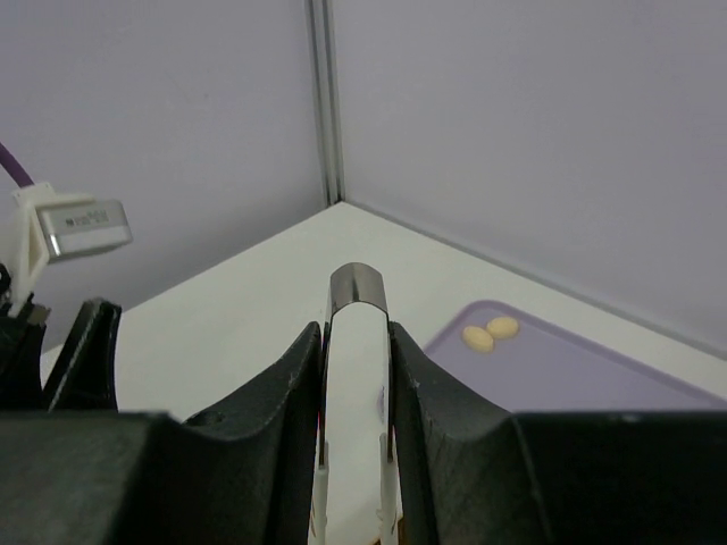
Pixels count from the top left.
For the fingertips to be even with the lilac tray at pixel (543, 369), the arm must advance 5.5 in.
